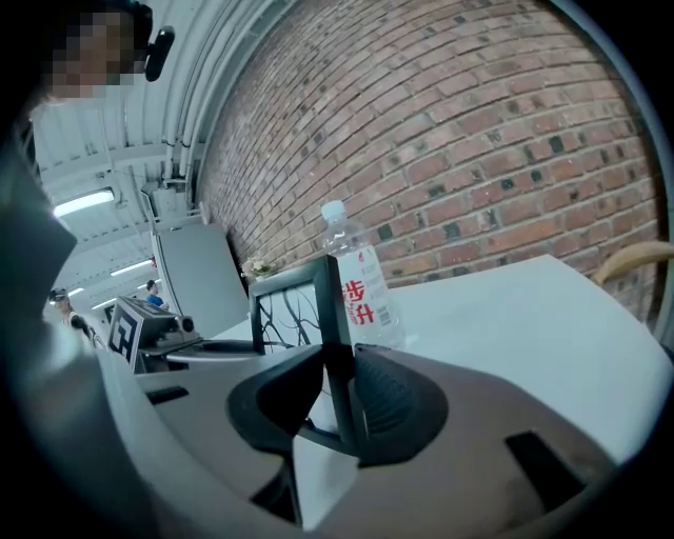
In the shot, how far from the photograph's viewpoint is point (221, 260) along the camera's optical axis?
42.25 inches

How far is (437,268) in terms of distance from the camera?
1.318 feet

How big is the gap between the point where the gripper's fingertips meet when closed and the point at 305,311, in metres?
0.028

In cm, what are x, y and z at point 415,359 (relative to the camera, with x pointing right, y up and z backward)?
(4.3, -5.3, -7.5)

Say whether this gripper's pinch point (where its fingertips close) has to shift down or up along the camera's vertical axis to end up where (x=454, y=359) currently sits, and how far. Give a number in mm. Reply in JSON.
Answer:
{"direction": "down", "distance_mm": 64}

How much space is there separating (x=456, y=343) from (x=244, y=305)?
4.361ft

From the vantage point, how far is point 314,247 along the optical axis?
660 millimetres

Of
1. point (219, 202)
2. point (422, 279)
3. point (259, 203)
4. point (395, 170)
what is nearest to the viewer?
point (395, 170)

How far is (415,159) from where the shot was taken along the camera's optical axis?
0.351 m

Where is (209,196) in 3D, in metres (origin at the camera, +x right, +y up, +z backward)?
(-1.460, 0.774, -1.428)

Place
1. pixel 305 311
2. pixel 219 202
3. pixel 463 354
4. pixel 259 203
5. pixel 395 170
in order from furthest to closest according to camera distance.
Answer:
1. pixel 219 202
2. pixel 259 203
3. pixel 395 170
4. pixel 463 354
5. pixel 305 311

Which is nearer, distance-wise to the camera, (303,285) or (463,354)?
(303,285)

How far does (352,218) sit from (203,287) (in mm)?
1132

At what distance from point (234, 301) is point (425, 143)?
4.602 feet

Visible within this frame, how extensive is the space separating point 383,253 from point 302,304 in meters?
0.407

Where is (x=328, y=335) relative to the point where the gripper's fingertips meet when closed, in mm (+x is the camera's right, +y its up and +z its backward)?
(0, 2, -2)

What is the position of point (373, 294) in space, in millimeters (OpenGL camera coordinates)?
(42, -35, -182)

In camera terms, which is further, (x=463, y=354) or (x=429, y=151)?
(x=429, y=151)

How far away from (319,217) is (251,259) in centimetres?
47.1

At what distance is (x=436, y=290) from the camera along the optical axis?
349 millimetres

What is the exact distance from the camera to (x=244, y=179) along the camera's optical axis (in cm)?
85.9

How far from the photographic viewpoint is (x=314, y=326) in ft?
0.384

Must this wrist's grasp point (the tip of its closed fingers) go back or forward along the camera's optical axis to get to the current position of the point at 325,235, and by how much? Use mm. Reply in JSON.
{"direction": "forward", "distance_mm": 101}

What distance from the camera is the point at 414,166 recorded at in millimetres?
359

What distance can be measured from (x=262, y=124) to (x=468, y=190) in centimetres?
97.2

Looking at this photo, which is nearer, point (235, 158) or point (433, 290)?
point (433, 290)

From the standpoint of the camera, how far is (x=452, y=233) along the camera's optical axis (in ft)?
1.164
